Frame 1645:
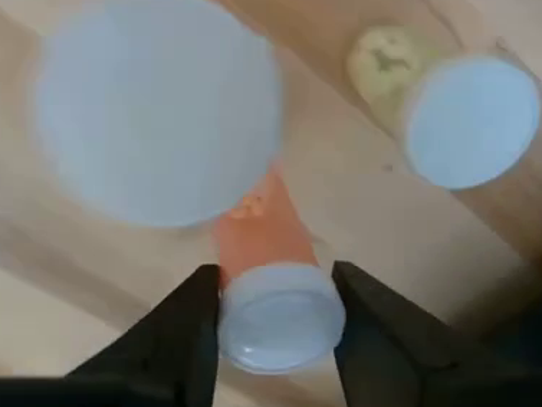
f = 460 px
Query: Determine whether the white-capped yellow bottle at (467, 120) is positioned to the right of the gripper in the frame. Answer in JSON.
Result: {"estimate": true}
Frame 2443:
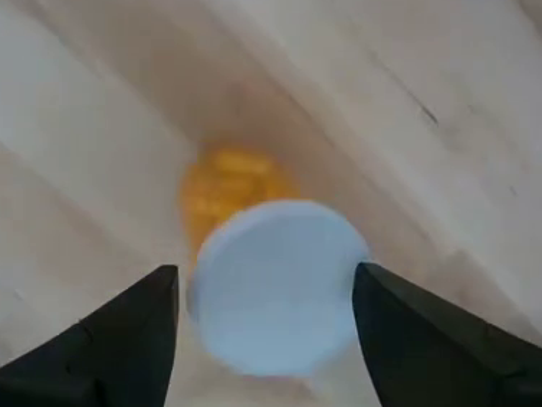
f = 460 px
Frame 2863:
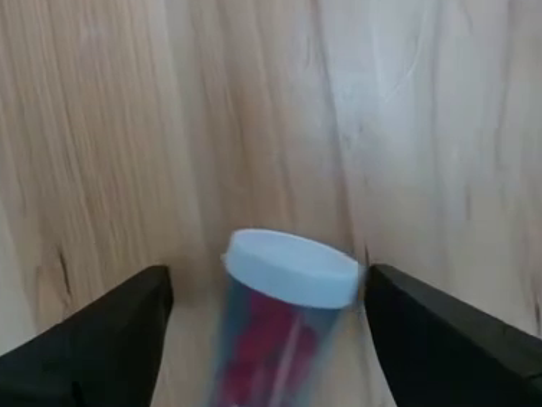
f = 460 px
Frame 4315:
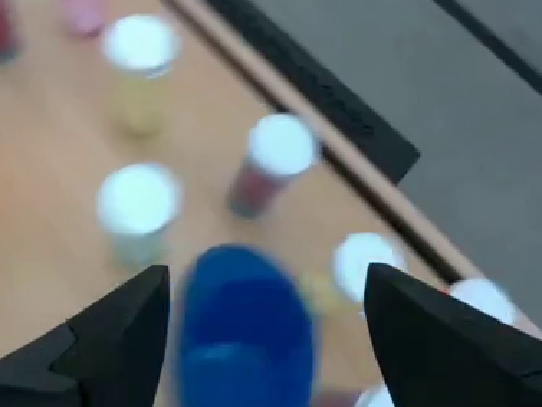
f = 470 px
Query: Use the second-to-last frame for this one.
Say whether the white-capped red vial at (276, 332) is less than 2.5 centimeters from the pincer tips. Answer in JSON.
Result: {"estimate": true}
